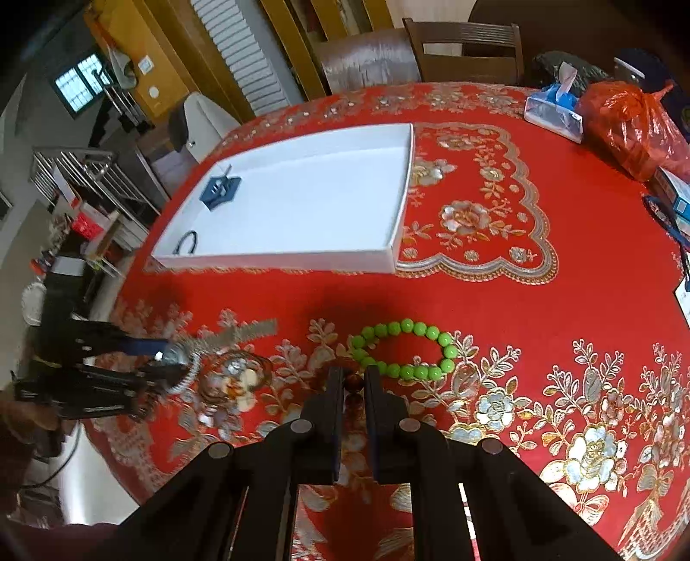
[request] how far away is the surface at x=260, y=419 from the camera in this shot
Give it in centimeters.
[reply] 18.6
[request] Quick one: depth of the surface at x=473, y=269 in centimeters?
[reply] 19.4
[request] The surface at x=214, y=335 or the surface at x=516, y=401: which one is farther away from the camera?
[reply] surface at x=214, y=335
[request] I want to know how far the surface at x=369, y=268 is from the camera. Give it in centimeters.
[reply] 21.3
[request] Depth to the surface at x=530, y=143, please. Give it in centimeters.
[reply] 24.8
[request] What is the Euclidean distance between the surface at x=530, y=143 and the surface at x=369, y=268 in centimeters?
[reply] 30.4
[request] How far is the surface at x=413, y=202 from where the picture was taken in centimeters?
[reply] 24.5
